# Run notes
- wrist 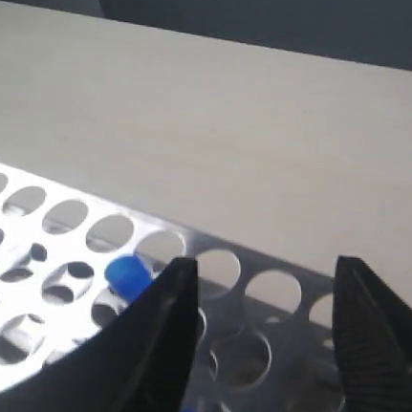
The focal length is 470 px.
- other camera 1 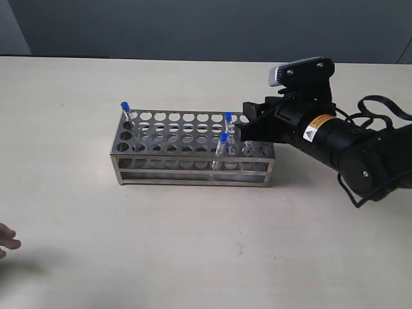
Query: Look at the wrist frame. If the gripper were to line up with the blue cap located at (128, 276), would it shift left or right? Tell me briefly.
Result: The blue cap located at (128, 276) is positioned to the gripper's left.
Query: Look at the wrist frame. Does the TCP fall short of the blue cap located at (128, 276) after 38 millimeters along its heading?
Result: No
